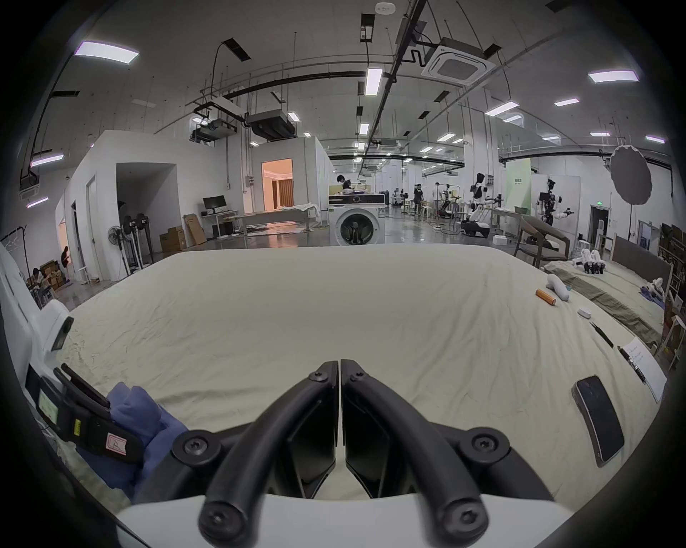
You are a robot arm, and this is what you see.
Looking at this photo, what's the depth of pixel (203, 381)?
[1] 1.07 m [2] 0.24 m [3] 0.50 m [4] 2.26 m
[2]
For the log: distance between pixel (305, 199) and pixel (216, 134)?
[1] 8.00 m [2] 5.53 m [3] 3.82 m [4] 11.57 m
[3]
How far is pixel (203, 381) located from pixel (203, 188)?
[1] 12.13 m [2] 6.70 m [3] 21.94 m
[2]
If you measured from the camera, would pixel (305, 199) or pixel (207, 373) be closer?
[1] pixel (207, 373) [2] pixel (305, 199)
[1]
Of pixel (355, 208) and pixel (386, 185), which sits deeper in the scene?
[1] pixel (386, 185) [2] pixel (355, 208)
[1]
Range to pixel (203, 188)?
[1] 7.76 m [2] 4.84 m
[2]
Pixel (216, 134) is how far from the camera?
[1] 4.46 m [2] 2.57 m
[1]
